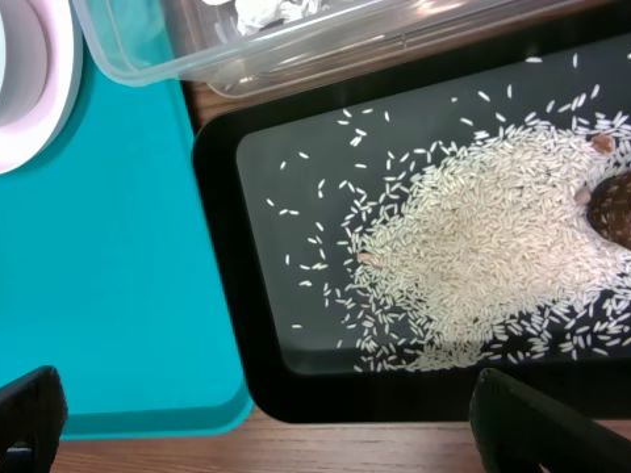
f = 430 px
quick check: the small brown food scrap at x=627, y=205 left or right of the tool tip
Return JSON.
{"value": "right"}

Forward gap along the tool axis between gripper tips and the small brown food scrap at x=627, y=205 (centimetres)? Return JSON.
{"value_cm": 10.6}

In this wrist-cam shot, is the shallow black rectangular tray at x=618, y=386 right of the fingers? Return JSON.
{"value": true}

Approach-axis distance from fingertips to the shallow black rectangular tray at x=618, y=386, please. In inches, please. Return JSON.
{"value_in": 3.7}

